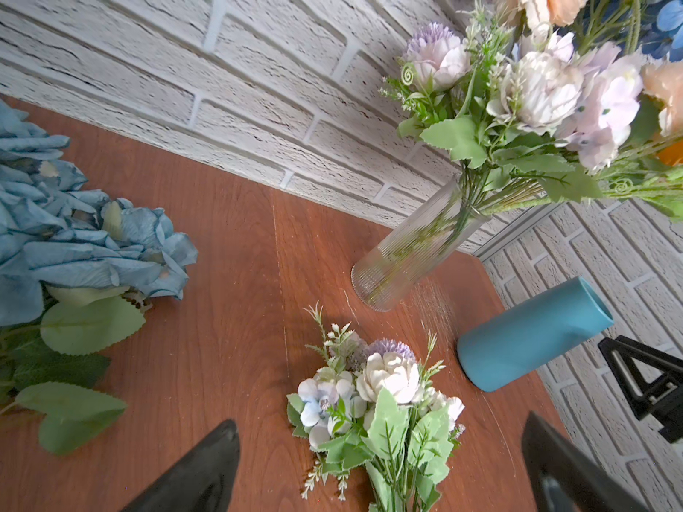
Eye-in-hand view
1. In relation to the teal cylindrical vase, is the blue hydrangea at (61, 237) right or left in the image?
left
2. If someone slid the teal cylindrical vase over to the blue hydrangea, would it travel up or down in the frame?
up
3. Compared with the teal cylindrical vase, is the blue hydrangea farther from the camera or closer to it?
closer
